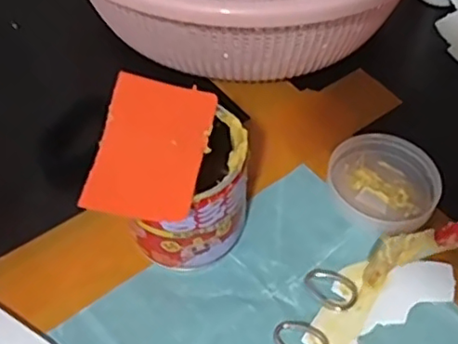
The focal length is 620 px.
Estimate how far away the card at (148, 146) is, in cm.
29.8
